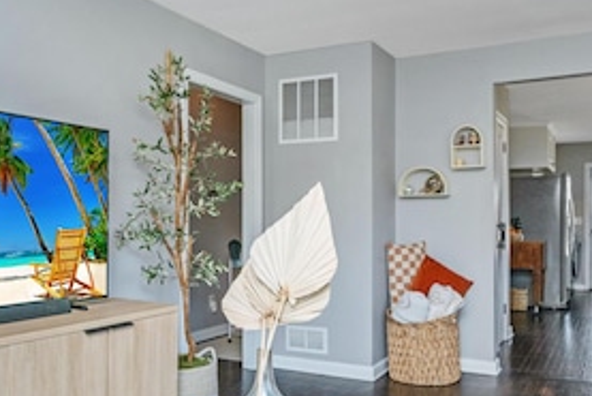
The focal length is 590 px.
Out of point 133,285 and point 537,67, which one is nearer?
point 133,285

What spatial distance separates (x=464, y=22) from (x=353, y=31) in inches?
29.6

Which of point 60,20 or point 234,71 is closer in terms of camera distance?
point 60,20

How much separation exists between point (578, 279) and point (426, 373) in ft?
23.0

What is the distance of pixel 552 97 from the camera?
20.8 feet

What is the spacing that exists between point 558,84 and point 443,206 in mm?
2130

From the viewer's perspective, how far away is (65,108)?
3.14 meters

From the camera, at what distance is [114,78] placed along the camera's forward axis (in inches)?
136

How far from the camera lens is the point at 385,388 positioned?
4.03m

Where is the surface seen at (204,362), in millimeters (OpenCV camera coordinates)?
(-517, 950, 3328)

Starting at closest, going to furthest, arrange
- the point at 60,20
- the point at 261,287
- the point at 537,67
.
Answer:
the point at 261,287, the point at 60,20, the point at 537,67

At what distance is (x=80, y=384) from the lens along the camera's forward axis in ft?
8.19

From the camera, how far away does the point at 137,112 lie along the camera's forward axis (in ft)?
11.7

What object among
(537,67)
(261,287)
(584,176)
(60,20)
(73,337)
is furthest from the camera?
(584,176)

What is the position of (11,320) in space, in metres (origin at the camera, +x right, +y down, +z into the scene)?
(-1.20, 0.53, 2.54)

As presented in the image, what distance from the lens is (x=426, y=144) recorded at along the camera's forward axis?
4.77 meters

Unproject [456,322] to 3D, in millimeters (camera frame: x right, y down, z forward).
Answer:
(1197, 929, 4262)

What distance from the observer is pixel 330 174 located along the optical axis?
4.56 metres

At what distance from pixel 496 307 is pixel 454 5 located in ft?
7.48

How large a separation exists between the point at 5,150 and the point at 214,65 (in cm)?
192

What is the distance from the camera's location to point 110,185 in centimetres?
334

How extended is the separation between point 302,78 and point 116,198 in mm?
1930

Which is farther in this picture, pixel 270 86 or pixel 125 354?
pixel 270 86
